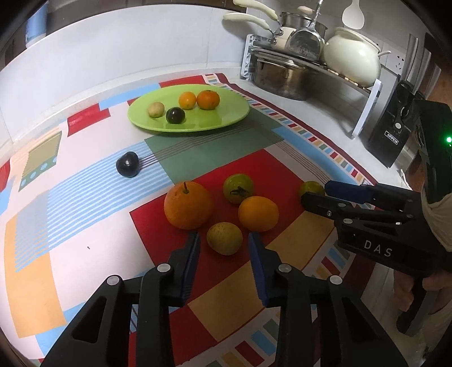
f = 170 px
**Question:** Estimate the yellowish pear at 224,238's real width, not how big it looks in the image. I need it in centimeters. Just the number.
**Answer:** 2.7

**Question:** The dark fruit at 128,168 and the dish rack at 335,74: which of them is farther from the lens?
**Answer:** dish rack

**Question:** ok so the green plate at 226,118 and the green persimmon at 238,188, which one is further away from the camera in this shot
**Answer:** green plate

